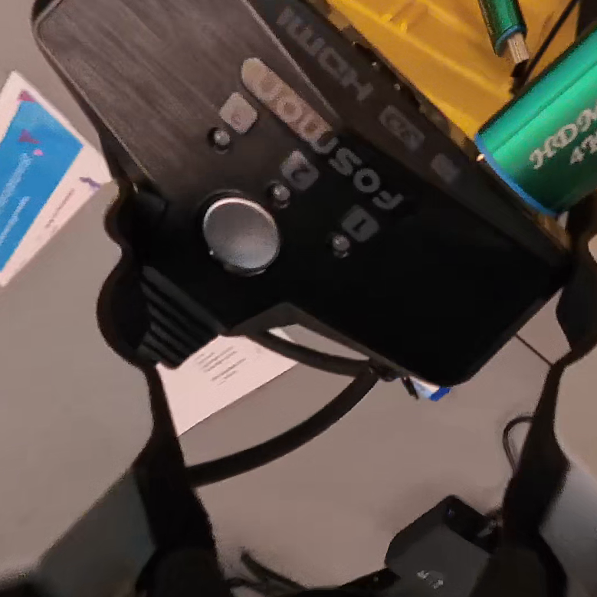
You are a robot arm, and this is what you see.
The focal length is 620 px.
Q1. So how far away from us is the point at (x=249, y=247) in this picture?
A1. 10.9 centimetres.

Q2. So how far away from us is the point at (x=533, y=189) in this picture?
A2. 9.7 centimetres.

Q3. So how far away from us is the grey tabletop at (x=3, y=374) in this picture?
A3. 8.6 centimetres.

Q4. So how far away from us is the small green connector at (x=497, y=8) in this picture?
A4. 19.5 centimetres.

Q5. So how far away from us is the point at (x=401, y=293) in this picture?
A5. 10.5 centimetres.

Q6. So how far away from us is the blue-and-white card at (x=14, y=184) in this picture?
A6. 48.7 centimetres.

